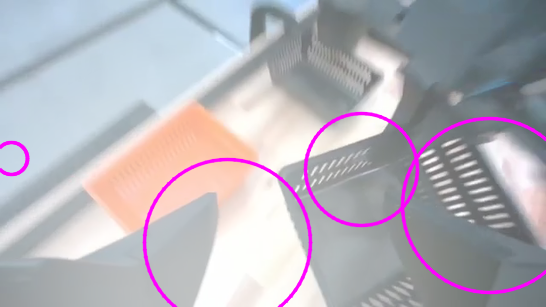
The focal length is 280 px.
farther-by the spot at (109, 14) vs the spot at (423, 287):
1.624m.
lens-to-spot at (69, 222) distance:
0.321m.
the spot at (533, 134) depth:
0.146m.
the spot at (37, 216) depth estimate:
0.309m.
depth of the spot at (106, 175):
0.289m.
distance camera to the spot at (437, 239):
0.076m.
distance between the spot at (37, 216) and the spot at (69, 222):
0.031m.
